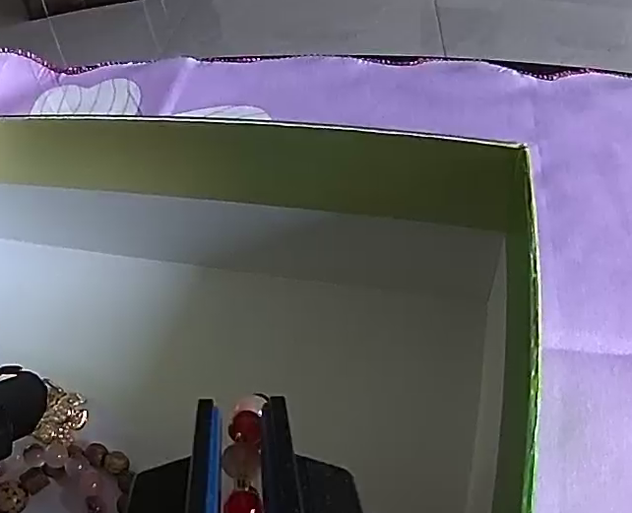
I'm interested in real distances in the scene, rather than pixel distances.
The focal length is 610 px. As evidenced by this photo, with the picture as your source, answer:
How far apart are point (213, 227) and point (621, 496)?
0.173m

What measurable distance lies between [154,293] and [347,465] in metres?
0.104

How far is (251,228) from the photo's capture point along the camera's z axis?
0.714ft

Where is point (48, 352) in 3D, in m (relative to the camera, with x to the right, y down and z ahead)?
(-0.103, 0.038, 0.217)

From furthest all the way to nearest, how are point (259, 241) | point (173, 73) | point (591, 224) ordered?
point (173, 73)
point (591, 224)
point (259, 241)

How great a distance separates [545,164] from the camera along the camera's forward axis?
0.909ft

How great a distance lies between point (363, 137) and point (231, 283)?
0.285ft

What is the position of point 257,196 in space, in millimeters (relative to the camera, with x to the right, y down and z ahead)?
(-20, -21, 206)

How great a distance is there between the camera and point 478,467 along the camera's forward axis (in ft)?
0.576

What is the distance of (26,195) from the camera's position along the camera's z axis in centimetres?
23.2

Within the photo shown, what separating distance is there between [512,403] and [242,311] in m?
0.118

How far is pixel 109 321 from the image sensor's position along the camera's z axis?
0.227 m

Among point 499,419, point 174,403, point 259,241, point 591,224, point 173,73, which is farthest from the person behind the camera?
point 173,73

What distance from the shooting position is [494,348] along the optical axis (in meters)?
0.184

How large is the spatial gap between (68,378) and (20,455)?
38mm

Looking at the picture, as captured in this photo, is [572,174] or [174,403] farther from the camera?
[572,174]

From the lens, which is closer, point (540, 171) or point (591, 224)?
point (591, 224)

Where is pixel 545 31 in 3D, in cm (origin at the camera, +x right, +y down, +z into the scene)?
(54.4, -51.8, 127.2)

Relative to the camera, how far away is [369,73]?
0.339m

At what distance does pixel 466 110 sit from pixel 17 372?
0.819 ft

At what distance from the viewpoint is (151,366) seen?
0.212 m

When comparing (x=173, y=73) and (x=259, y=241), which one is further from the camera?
(x=173, y=73)

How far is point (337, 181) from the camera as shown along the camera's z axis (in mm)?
192
